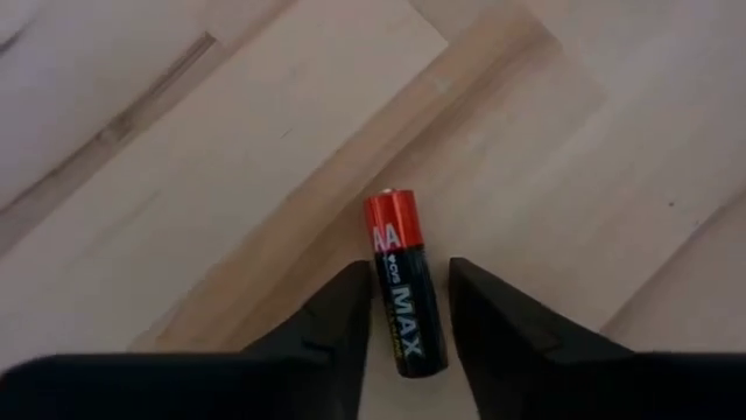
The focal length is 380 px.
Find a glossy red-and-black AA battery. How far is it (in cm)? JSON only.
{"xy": [401, 286], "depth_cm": 9.8}
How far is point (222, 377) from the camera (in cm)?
3.5
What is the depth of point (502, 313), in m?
0.073
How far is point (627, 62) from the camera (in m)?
0.120
